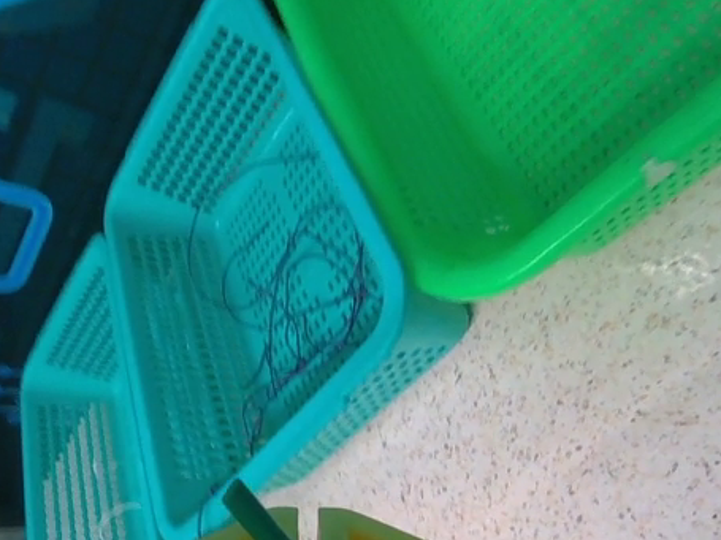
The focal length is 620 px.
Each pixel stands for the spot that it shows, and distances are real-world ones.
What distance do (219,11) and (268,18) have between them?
0.300 ft

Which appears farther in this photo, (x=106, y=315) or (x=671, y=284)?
(x=106, y=315)

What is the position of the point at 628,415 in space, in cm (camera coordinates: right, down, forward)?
(12.7, 7.0, 30.2)

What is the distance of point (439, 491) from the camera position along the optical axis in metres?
0.37

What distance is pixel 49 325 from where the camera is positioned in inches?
25.27

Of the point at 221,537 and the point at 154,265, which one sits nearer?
the point at 221,537

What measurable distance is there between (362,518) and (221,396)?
0.42m

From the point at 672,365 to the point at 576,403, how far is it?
5.0 centimetres

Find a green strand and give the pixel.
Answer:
[259,520]

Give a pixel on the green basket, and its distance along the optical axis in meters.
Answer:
(539, 98), 0.370 meters

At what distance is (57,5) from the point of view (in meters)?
0.46

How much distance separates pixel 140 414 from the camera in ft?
1.45

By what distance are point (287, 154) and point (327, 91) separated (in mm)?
197

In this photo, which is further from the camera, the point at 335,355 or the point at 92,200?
the point at 92,200

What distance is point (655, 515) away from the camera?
0.28 metres

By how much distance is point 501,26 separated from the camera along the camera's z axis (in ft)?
1.31

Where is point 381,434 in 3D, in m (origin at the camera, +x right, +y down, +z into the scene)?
(0.013, 0.110, 0.411)

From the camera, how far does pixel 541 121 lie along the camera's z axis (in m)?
0.37

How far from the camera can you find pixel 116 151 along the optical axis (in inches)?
22.24
